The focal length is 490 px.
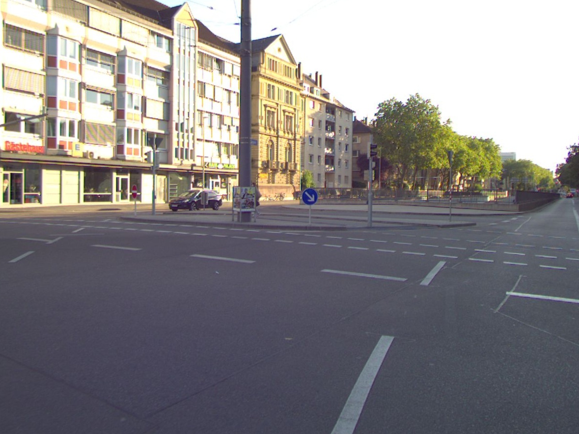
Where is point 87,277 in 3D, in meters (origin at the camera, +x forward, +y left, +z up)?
(7.54, 3.21, -0.91)

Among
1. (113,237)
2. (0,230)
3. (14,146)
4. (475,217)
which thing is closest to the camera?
(113,237)

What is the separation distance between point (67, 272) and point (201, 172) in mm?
51012

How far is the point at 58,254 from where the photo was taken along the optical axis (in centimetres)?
968

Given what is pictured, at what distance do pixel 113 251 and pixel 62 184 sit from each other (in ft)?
99.6

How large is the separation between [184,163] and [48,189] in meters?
14.4

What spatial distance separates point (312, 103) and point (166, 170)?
121 ft

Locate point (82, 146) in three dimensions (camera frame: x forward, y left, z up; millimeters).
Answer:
(38306, 16850, 5549)

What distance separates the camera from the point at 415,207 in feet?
109

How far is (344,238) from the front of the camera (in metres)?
14.2

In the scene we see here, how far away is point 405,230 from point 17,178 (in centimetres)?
2938

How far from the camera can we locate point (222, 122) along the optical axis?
54.0m

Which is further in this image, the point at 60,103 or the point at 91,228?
the point at 60,103

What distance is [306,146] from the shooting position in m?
75.8

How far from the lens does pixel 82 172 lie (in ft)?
126

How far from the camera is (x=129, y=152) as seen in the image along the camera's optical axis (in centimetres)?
4221

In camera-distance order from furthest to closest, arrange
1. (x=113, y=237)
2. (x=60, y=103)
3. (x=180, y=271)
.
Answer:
(x=60, y=103), (x=113, y=237), (x=180, y=271)

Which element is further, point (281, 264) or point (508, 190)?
point (508, 190)

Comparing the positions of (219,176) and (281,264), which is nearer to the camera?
(281,264)

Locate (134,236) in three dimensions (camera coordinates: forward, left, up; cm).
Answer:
(1301, 421, -53)

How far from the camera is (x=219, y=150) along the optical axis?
178 feet

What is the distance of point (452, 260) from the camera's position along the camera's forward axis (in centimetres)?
1066

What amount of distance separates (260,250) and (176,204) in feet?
72.2
